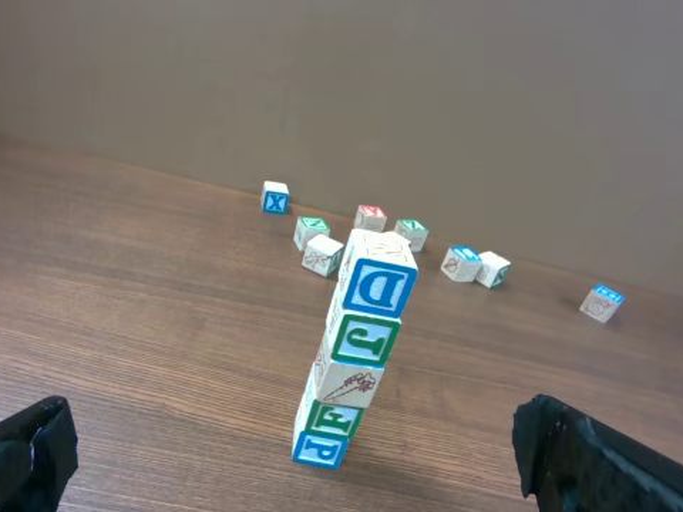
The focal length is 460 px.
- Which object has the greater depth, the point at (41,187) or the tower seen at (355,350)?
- The point at (41,187)
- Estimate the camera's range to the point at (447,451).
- 323 mm
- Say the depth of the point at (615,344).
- 517 mm
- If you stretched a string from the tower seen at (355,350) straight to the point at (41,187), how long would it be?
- 444 mm
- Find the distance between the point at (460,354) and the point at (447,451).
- 116 mm
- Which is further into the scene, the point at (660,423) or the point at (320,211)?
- The point at (320,211)
